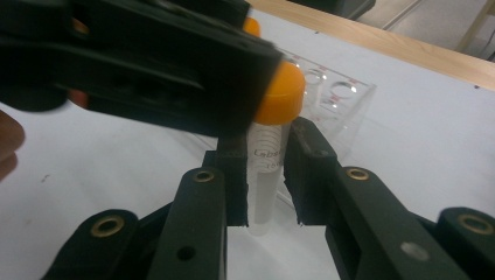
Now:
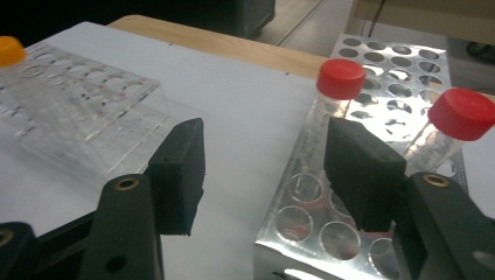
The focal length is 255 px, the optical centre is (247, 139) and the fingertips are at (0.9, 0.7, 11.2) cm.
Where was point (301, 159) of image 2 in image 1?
out of view
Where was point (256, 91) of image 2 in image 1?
[438, 105]
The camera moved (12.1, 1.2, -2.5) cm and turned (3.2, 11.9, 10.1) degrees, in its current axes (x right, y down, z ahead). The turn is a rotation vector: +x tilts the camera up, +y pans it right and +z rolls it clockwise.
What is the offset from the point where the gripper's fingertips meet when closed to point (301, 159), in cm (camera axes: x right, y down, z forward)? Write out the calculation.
Same point in image 1: out of view, so can't triangulate
Depth ≈ 16.0 cm
Right of the camera = (x - centre x) * depth / focal length = (301 - 247) * 16.0 / 255 = 3.4 cm
Down from the camera = (y - centre y) * depth / focal length = (159 - 139) * 16.0 / 255 = 1.3 cm
Offset = (right, down, depth) - fingertips = (3.4, 1.3, 16.0) - (0.9, 0.7, 11.2) = (2.5, 0.6, 4.8) cm
Would closing now pinch that exact spot? no
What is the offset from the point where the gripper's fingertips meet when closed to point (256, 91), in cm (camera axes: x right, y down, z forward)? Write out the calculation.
Same point in image 1: (438, 105)
Lens distortion: small
Without the rotation = (438, 105) rotated by (-3.2, -11.9, -10.1) degrees = (358, 98)
Shift in x = 358 - 256 = 102 px
Pixels from centre = 358 - 247 = 111 px
Depth = (focal length * move right - pixels from centre * move ahead) / shift = (255 * 12.1 - 111 * (-2.5)) / 102 = (3085.5 - (-277.5)) / 102 = 3363 / 102 = 33.0 cm
Right of the camera = (x - centre x) * depth / focal length = (256 - 247) * 33.0 / 255 = 1.2 cm
Down from the camera = (y - centre y) * depth / focal length = (91 - 139) * 33.0 / 255 = -6.2 cm
Offset = (right, down, depth) - fingertips = (1.2, -6.2, 33.0) - (0.9, 0.7, 11.2) = (0.3, -6.9, 21.8) cm
Would closing now pinch that exact spot? no
